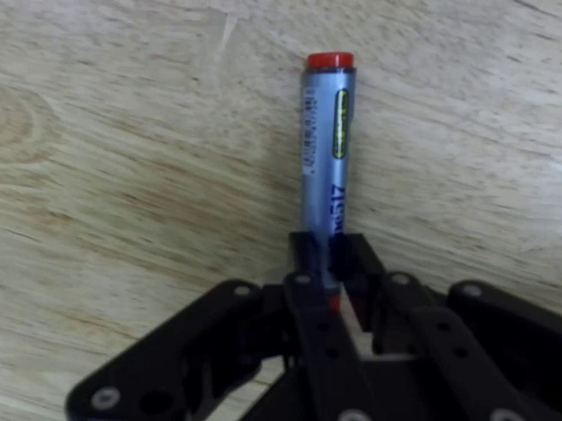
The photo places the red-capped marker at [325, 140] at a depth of one hundred fifty-three millimetres.
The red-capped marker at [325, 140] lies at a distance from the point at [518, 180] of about ninety millimetres.
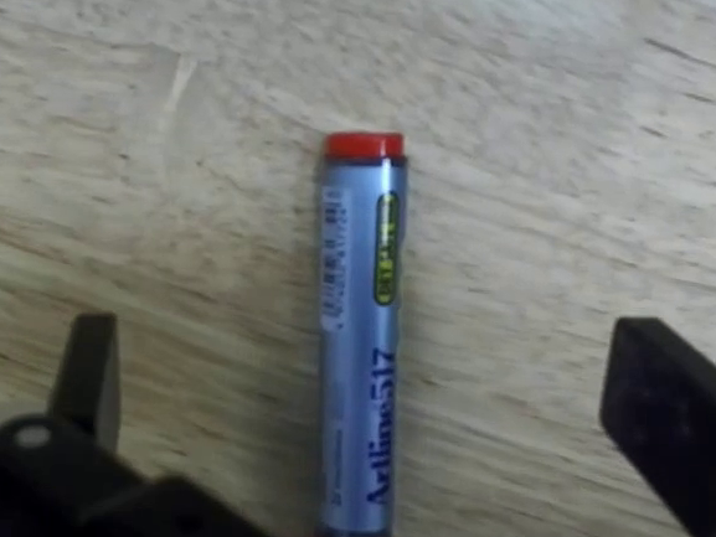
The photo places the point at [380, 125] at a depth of two hundred fourteen millimetres.
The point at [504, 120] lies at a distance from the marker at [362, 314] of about fifty-eight millimetres.
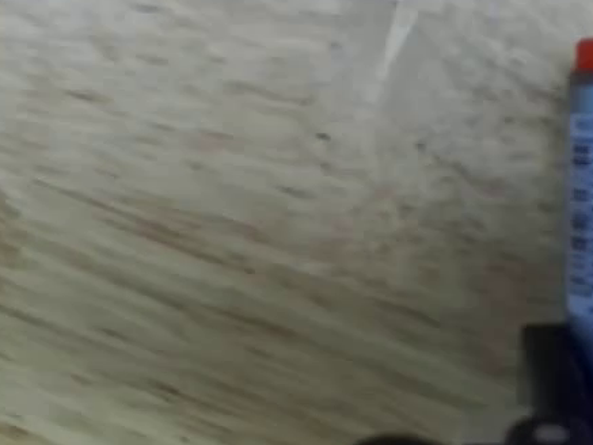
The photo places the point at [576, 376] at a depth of one hundred forty-two millimetres.
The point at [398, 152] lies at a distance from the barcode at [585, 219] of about thirty-nine millimetres.
